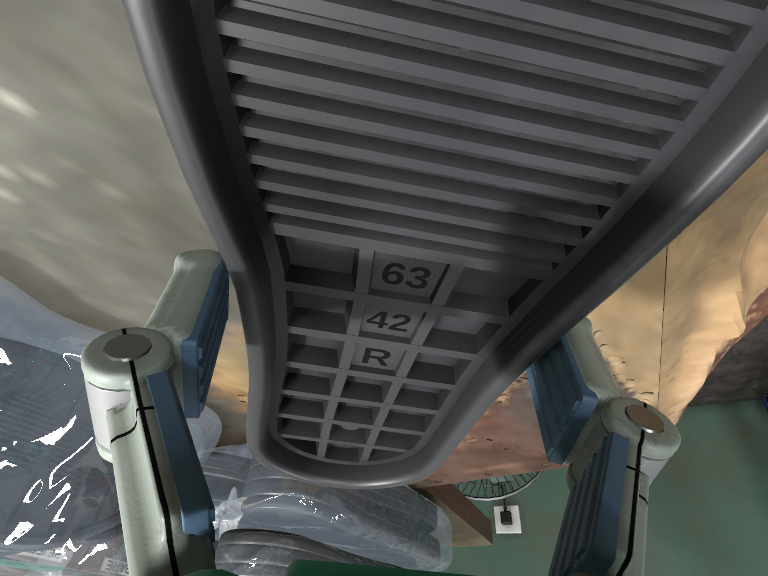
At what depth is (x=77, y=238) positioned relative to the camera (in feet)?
0.650

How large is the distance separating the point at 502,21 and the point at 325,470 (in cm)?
19.0

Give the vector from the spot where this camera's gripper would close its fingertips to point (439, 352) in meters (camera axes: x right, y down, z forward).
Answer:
(0.016, 0.010, 0.008)

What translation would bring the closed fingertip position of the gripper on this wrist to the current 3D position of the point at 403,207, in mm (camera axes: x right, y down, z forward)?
(3, -28, -32)

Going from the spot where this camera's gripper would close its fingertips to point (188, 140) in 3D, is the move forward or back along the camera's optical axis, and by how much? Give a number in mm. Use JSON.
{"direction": "back", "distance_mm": 52}

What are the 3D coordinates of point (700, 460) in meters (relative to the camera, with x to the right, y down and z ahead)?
(0.984, 0.536, 1.353)

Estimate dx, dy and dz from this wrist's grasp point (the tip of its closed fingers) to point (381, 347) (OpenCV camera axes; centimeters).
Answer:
(-0.2, 0.8, 1.0)

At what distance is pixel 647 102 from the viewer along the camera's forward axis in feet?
0.254

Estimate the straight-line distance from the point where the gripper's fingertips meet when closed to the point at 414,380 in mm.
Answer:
31

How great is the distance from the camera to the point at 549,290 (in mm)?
111

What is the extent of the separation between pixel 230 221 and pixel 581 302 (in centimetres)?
8.0

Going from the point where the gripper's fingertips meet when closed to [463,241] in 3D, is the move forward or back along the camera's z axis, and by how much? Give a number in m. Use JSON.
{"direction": "back", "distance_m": 0.026}

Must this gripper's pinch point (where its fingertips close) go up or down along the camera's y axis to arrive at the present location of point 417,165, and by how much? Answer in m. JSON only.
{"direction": "up", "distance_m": 0.035}

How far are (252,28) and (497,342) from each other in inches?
3.89

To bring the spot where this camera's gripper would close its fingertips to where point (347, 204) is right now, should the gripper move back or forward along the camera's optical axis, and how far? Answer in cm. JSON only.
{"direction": "back", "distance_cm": 2.8}

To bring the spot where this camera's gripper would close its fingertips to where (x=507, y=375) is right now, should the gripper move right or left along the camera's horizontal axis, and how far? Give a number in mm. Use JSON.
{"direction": "right", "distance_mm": 35}

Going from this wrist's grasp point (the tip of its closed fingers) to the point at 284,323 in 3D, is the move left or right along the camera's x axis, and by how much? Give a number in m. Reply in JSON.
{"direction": "left", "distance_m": 0.030}

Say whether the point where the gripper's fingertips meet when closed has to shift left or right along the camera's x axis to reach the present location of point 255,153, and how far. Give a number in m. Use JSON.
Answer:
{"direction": "left", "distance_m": 0.026}

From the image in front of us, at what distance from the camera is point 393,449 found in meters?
0.191

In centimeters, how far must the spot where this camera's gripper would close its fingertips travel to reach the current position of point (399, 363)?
2.1
